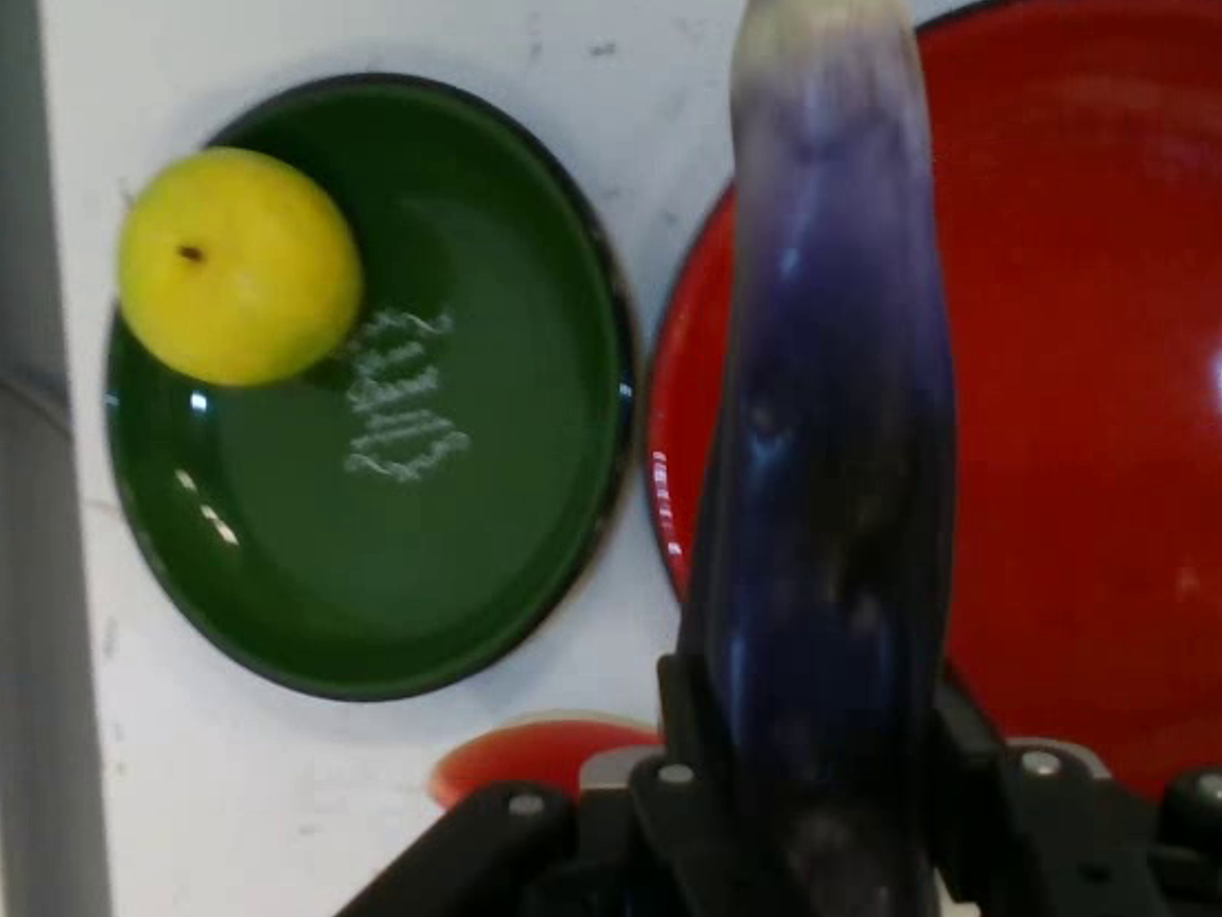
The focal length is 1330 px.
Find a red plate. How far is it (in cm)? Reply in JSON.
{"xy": [1114, 410], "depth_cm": 40.3}
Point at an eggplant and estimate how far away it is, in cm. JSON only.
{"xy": [829, 495], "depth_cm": 15.2}
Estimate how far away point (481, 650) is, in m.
0.462
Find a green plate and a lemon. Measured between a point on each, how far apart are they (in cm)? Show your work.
Green plate: at (452, 563), depth ~ 49.5 cm
Lemon: at (240, 264), depth ~ 45.2 cm
Difference across the image ~ 12.3 cm
Depth difference = 49.5 - 45.2 = 4.3 cm
Total distance = sqrt(difference across the image**2 + depth difference**2) = sqrt(12.3**2 + 4.3**2) = 13.0 cm
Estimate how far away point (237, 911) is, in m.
0.550
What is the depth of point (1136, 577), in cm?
40.2
